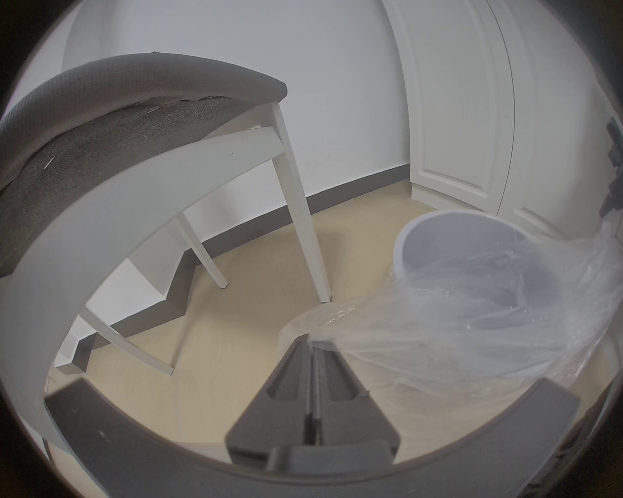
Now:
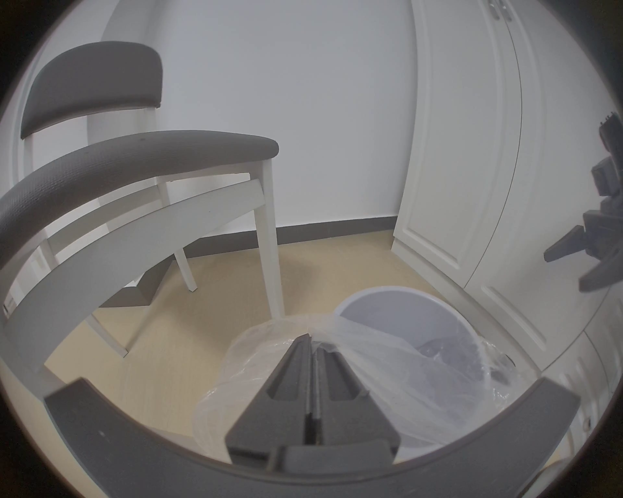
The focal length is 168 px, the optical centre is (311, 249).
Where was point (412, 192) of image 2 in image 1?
[419, 131]
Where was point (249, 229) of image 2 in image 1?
[264, 212]
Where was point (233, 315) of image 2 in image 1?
[273, 298]
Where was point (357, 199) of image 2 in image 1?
[363, 154]
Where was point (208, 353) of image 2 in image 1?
[257, 343]
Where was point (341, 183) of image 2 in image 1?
[344, 141]
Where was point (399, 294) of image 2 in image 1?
[451, 217]
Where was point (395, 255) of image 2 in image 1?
[417, 202]
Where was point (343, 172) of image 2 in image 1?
[343, 130]
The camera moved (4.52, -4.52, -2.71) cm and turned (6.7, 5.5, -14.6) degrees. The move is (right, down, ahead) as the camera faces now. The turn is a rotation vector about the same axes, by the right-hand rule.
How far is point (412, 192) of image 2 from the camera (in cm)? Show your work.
Same point in image 1: (419, 131)
Lens distortion: too large to triangulate
Estimated depth: about 60.5 cm
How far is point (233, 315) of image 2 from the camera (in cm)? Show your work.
Same point in image 1: (273, 298)
Lens distortion: too large to triangulate
Estimated depth: about 45.9 cm
